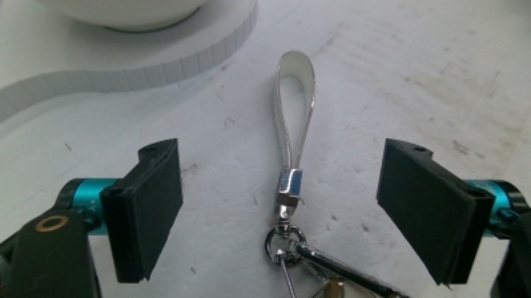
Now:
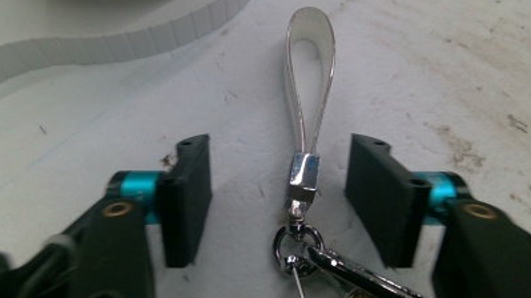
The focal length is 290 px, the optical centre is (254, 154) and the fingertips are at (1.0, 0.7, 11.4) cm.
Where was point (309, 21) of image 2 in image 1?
[294, 62]
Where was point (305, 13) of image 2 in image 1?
[291, 56]
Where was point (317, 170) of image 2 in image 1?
[300, 181]
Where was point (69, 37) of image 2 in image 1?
[94, 70]
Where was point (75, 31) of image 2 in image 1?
[99, 65]
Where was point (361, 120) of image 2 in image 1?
[337, 143]
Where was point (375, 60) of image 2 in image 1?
[349, 94]
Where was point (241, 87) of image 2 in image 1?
[238, 114]
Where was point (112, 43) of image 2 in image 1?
[129, 75]
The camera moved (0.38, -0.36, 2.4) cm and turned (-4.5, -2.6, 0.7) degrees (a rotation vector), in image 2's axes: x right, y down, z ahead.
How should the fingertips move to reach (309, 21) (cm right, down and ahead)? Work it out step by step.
In image 1: (294, 62)
Lens distortion: small
With the camera's turn undone = (294, 62) rotated by (4.5, 2.6, -0.7) degrees = (308, 35)
Disparity in y = 35 - 21 = 14 px
Pixels from centre = 35 - 154 = -119 px
Depth = (focal length · move down - pixels from centre · move ahead) / disparity = (290 · (-0.36) - (-119) · 2.4) / 14 = (-104.4 - (-285.6)) / 14 = 181.2 / 14 = 12.9 cm
Right of the camera = (x - centre x) · depth / focal length = (309 - 254) · 12.9 / 290 = 2.4 cm
Down from the camera = (y - centre y) · depth / focal length = (21 - 154) · 12.9 / 290 = -5.9 cm
Offset = (right, down, depth) - fingertips = (2.4, -5.9, 12.9) - (1.0, 0.7, 11.4) = (1.4, -6.6, 1.5) cm
Would closing now pinch that exact spot? no
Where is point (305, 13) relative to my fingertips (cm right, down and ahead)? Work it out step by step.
In image 1: (291, 56)
Lens distortion: small
With the camera's turn undone = (291, 56) rotated by (4.5, 2.6, -0.7) degrees = (304, 29)
Disparity in y = 29 - 13 = 16 px
Pixels from centre = 29 - 154 = -125 px
Depth = (focal length · move down - pixels from centre · move ahead) / disparity = (290 · (-0.36) - (-125) · 2.4) / 16 = (-104.4 - (-300)) / 16 = 195.6 / 16 = 12.2 cm
Right of the camera = (x - centre x) · depth / focal length = (305 - 254) · 12.2 / 290 = 2.1 cm
Down from the camera = (y - centre y) · depth / focal length = (13 - 154) · 12.2 / 290 = -5.9 cm
Offset = (right, down, depth) - fingertips = (2.1, -5.9, 12.2) - (1.0, 0.7, 11.4) = (1.1, -6.6, 0.8) cm
Would closing now pinch that exact spot? no
